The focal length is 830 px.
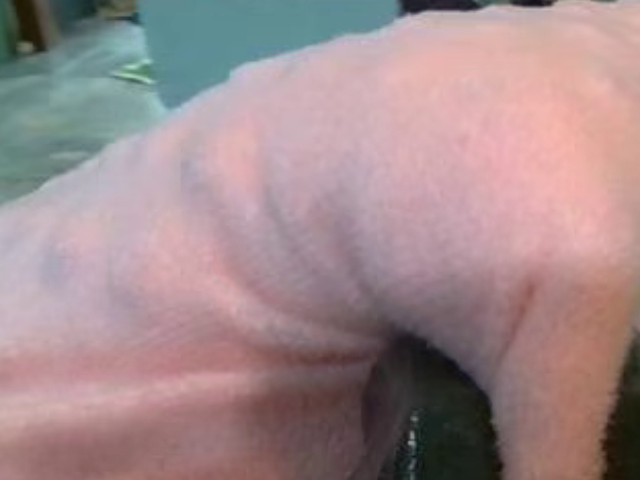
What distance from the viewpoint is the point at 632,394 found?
69 millimetres

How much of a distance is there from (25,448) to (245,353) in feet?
0.104

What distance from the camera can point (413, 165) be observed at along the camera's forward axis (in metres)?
0.079

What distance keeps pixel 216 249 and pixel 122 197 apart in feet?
0.087

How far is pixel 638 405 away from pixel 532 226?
18mm

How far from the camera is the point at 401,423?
0.229 feet

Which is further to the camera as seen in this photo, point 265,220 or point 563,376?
point 265,220

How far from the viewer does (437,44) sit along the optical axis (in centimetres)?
9.5

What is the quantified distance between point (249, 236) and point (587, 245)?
44 mm

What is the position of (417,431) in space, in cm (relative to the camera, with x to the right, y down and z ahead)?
(0.8, 1.6, 6.7)

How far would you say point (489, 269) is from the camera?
7.1 centimetres

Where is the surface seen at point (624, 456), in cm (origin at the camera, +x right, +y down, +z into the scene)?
(2.4, 1.7, 6.3)

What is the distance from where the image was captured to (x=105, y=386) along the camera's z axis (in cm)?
11.1

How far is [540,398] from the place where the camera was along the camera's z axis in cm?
6.5

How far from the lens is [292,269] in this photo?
0.095m

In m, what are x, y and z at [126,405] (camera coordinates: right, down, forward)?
(-0.024, 0.021, 0.109)

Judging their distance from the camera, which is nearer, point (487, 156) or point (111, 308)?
point (487, 156)

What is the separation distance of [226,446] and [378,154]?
46 millimetres

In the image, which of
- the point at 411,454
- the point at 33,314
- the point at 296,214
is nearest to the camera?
the point at 411,454

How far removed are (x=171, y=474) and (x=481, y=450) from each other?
56mm

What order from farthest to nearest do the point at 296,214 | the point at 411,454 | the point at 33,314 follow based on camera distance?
the point at 33,314, the point at 296,214, the point at 411,454

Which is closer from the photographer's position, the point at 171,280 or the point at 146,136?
the point at 171,280

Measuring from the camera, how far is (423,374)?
7.8 centimetres
